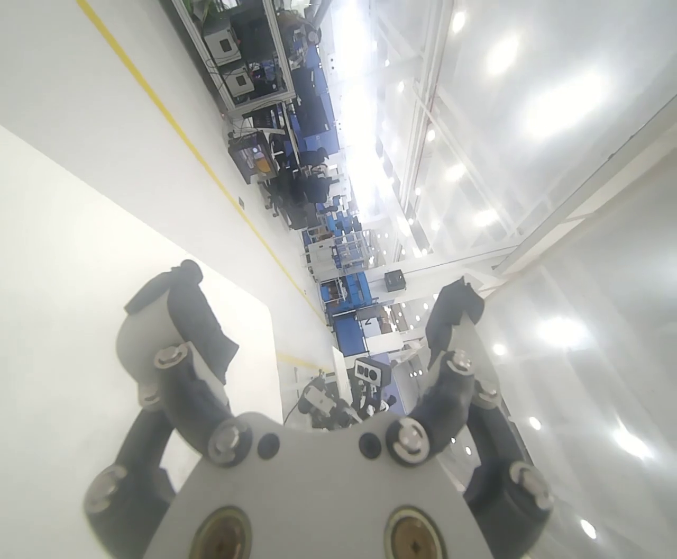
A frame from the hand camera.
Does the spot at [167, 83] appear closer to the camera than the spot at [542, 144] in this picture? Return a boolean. true
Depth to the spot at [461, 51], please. 4.39 m
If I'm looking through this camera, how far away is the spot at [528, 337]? 4.72 m
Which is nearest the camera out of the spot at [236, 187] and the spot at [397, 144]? the spot at [236, 187]
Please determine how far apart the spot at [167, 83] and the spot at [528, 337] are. 6.60 m
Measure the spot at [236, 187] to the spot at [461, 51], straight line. 5.06 m
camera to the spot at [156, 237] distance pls 0.41 m
